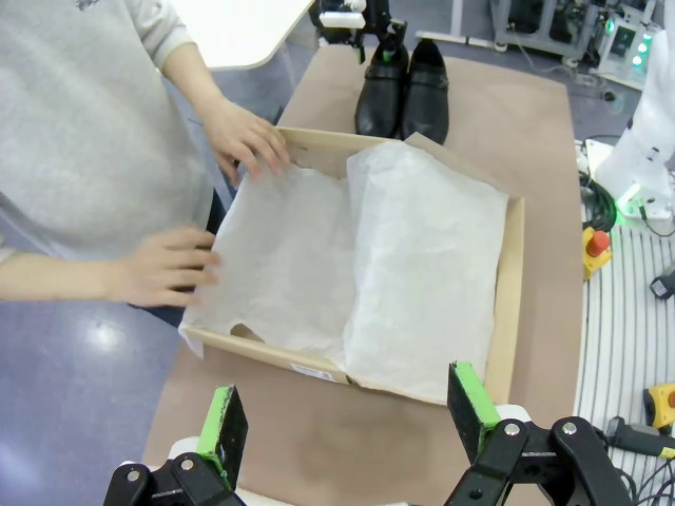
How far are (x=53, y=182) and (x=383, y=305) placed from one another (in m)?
0.433

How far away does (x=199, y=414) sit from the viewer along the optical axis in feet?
1.671

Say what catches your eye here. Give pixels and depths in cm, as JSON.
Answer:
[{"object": "box", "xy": [506, 306], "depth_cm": 50.2}]

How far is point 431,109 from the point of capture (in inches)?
25.09

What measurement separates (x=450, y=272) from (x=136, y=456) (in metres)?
1.601

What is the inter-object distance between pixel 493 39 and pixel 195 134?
1.987 m

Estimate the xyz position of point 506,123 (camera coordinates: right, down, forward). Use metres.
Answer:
(0.335, -0.269, 0.679)

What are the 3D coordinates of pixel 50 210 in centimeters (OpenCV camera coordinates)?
(-37.1, -6.3, 39.3)

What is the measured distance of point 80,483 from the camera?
1330 millimetres

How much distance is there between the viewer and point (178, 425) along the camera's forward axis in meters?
0.504

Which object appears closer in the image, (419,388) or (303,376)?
(419,388)

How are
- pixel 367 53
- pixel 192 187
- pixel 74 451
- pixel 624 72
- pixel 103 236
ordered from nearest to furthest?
pixel 103 236, pixel 192 187, pixel 367 53, pixel 74 451, pixel 624 72

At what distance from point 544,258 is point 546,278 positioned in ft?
0.115

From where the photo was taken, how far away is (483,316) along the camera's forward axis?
509 millimetres

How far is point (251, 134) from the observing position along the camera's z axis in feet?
1.686

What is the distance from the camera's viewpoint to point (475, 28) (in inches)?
85.51

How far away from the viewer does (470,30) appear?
2.174m

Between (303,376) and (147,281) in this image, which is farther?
(303,376)
